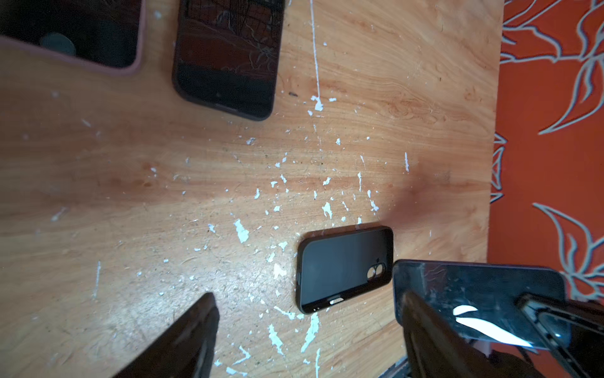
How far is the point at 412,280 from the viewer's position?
233mm

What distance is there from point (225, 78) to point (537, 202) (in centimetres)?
74.3

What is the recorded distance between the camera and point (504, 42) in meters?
0.567

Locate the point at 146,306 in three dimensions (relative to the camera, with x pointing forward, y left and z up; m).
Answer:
(0.151, 0.115, -0.083)

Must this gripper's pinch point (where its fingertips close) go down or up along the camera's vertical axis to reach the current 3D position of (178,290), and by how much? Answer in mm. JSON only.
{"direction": "down", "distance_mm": 27}

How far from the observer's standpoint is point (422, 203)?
1.151 feet

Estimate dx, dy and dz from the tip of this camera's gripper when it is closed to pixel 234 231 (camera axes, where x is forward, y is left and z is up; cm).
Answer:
(8.8, 6.2, 1.1)

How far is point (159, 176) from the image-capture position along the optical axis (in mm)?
151

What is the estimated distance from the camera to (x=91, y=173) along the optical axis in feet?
0.431

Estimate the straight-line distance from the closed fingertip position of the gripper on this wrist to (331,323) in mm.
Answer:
194

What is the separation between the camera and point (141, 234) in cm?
14.7

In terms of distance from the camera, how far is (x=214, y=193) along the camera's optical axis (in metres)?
0.172

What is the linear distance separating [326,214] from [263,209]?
7.6 centimetres

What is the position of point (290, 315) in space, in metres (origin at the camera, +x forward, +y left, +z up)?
(0.220, 0.017, -0.129)

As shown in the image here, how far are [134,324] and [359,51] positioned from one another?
317 millimetres

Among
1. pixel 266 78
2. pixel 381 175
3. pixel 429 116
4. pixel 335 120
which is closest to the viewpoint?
pixel 266 78

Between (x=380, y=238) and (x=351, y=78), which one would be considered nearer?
(x=351, y=78)

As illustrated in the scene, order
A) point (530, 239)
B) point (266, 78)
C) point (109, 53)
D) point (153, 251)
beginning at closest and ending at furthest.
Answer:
point (109, 53), point (153, 251), point (266, 78), point (530, 239)

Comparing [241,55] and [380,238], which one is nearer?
[241,55]

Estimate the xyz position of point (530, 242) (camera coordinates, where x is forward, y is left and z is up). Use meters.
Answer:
(0.538, -0.569, -0.145)

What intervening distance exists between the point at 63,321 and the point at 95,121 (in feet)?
0.377

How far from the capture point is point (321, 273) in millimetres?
235

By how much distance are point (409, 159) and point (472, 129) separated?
0.243m

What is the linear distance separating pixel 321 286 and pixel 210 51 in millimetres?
231

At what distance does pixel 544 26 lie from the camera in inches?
20.01

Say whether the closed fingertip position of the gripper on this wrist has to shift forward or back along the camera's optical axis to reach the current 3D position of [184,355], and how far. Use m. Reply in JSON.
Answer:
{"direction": "back", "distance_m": 0.021}

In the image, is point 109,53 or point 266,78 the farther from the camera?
point 266,78
